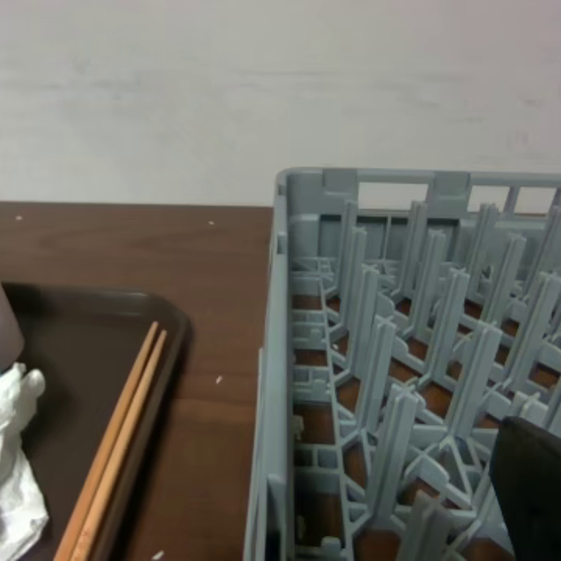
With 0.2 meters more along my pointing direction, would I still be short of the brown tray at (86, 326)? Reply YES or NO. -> YES
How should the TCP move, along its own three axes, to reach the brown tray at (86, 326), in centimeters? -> Move 12.0 centimeters left, 13.0 centimeters down and 27.8 centimeters forward.
